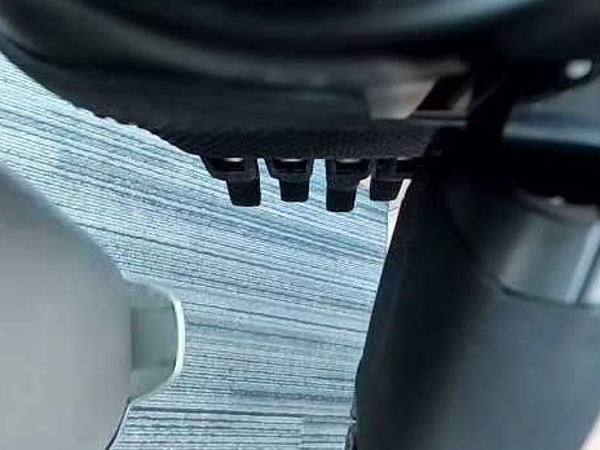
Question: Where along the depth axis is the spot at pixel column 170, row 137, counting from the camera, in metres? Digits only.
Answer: 0.075

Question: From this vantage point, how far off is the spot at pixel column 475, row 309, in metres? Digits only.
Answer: 0.046

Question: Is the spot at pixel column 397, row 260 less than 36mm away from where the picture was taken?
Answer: No

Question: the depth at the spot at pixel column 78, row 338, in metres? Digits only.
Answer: 0.076

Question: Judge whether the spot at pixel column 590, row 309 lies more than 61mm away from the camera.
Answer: No

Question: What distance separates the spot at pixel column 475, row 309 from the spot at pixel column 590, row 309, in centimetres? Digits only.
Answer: 1.2

